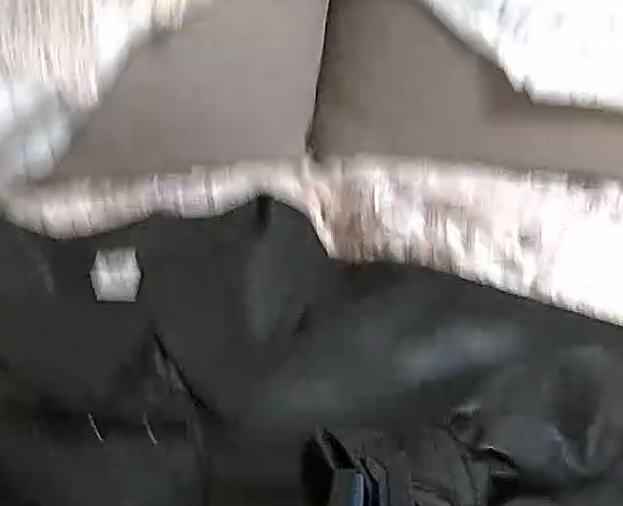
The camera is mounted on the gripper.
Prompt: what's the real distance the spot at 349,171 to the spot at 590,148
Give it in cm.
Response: 18.1 cm.

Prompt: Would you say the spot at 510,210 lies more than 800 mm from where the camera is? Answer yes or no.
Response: No.

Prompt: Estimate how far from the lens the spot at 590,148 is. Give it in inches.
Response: 15.7 in.

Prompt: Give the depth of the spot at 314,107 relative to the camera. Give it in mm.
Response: 404 mm.

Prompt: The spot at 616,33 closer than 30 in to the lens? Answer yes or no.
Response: Yes.

